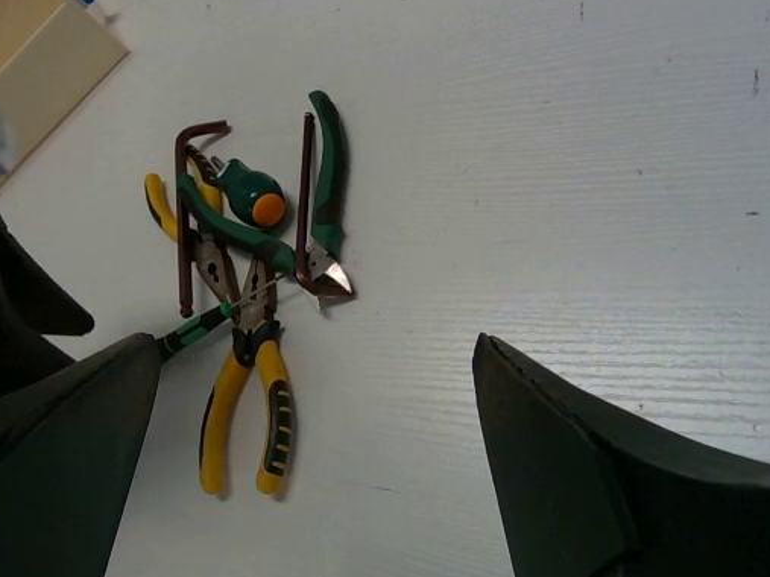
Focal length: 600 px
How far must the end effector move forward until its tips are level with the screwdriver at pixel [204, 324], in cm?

13.0 centimetres.

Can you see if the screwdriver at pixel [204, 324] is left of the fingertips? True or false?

True.

